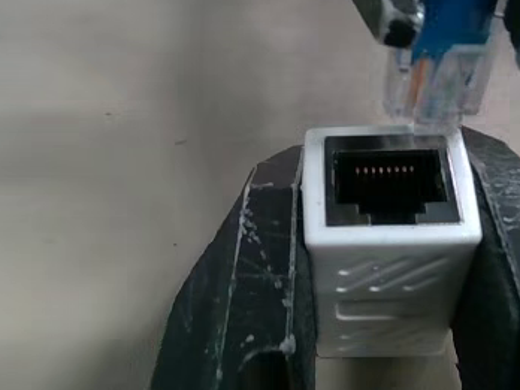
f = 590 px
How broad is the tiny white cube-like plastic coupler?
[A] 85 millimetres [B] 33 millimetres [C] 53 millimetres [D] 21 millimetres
D
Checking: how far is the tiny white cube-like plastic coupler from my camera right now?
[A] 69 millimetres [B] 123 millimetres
A
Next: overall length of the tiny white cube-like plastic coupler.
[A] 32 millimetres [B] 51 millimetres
A
